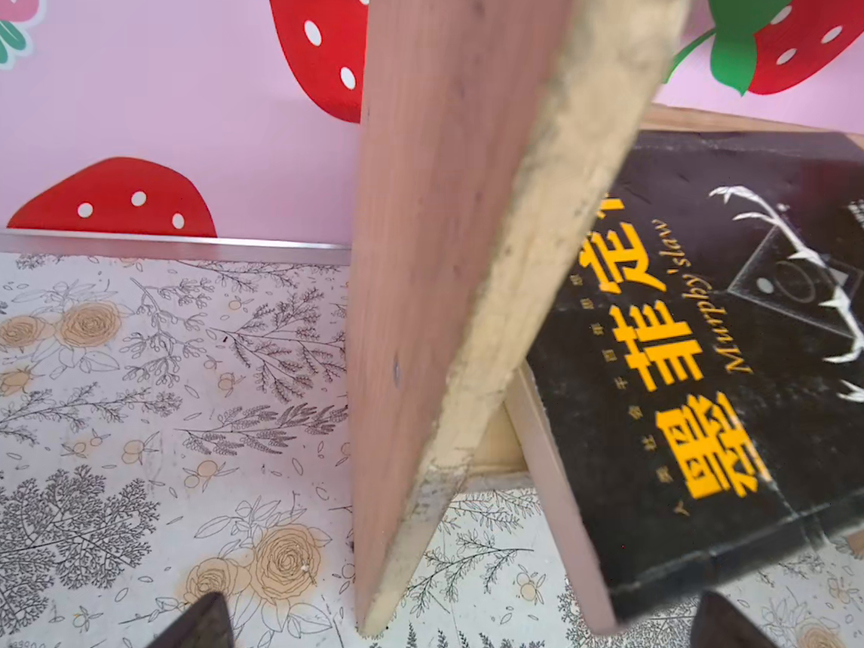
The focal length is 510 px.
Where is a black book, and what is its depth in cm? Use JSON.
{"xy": [780, 371], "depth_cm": 15.8}
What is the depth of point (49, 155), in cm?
38.1
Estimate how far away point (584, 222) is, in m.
0.07
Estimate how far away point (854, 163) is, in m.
0.24
